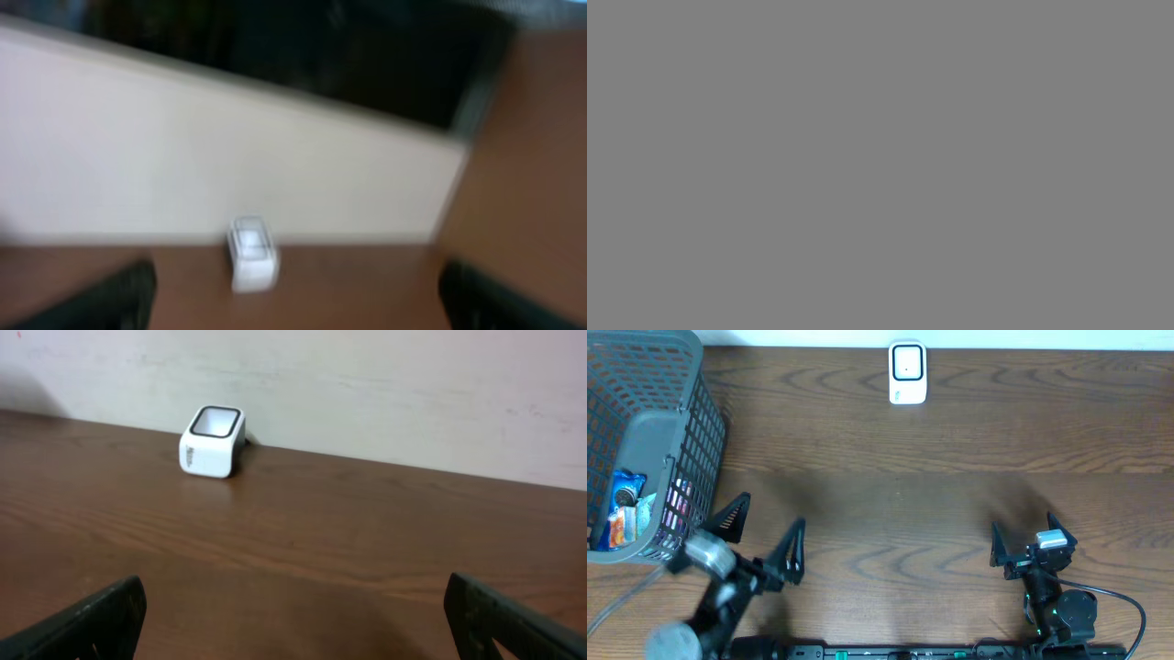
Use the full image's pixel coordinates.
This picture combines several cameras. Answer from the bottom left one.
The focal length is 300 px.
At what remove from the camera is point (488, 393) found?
489 millimetres

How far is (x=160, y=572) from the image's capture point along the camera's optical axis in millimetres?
308

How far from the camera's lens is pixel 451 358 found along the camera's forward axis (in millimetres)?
474

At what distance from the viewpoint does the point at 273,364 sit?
53.0cm

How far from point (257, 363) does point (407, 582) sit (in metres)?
0.44

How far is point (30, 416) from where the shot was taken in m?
0.67

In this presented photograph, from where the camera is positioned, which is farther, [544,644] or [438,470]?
[438,470]

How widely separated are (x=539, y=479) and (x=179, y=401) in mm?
704

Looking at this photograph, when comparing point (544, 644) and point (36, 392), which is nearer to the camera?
point (544, 644)

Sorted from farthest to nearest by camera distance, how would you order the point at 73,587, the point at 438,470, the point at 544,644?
the point at 438,470, the point at 73,587, the point at 544,644

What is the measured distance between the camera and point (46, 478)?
451 mm

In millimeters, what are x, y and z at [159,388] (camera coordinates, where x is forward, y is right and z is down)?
(593, -264, -212)

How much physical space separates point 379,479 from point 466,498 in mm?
137

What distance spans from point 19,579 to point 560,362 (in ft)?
2.47

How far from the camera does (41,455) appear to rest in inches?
20.13

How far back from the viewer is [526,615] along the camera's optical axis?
6.7 cm

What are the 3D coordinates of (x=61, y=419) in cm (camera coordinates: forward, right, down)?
(66.5, -51.7, -16.8)
